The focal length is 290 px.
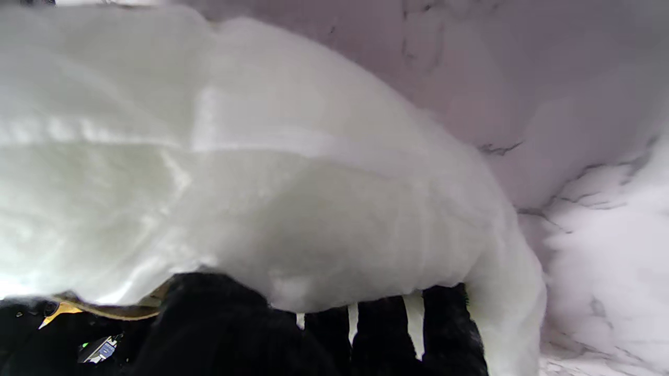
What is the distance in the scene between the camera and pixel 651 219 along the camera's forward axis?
0.11 meters

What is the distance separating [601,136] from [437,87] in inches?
2.35

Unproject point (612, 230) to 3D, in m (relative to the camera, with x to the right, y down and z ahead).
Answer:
(0.120, 0.013, 0.119)

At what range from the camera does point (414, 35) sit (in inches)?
4.24

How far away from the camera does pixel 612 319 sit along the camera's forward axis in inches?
5.80

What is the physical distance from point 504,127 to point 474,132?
1.1 centimetres

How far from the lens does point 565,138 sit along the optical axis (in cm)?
10.6

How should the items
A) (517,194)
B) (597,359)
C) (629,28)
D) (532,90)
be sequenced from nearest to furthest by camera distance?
(629,28) < (532,90) < (517,194) < (597,359)

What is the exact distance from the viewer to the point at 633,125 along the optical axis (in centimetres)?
9.4

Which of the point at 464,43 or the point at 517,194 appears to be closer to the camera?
the point at 464,43

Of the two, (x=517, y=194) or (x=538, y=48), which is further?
(x=517, y=194)

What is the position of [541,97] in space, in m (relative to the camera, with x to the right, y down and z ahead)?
(0.076, -0.037, 0.101)

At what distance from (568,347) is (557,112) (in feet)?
0.52

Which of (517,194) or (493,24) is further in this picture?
(517,194)

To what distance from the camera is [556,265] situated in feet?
0.47

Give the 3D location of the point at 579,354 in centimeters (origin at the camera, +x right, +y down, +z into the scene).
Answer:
(15.7, 9.7, 17.5)

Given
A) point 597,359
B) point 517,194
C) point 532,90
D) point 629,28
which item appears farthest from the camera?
point 597,359

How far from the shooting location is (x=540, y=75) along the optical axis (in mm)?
97

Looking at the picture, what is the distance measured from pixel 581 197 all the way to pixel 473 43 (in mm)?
78

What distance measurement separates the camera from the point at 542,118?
0.10 m

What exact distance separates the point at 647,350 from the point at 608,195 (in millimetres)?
111

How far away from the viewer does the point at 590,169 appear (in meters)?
0.11

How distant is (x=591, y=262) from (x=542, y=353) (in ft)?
0.32
